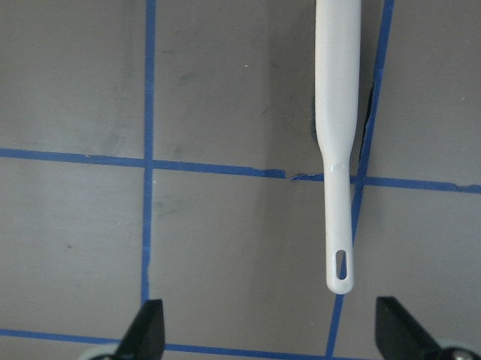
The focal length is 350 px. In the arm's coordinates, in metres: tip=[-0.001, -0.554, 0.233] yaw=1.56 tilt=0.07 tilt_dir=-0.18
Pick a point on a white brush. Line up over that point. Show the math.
White brush: at (338, 16)
Going straight down, the gripper lands at: (256, 195)
Error right in the image ≈ 0.071 m
Error up in the image ≈ 0.170 m
Image right, in the arm's axes = (cos(yaw), sin(yaw)) = (cos(1.56), sin(1.56)) = (0.011, 1.000)
Image up, in the arm's axes = (-sin(yaw), cos(yaw)) = (-1.000, 0.011)
Move = error right * image right + error up * image up = 0.071 * (0.011, 1.000) + 0.170 * (-1.000, 0.011) = (-0.169, 0.073) m
New position = tip + move = (-0.001, -0.554) + (-0.169, 0.073) = (-0.170, -0.481) m
Distance to move = sqrt((-0.169)^2 + 0.073^2) = 0.184 m
Lined up before moving (within 0.02 m)? 0.184 >= 0.02, so no
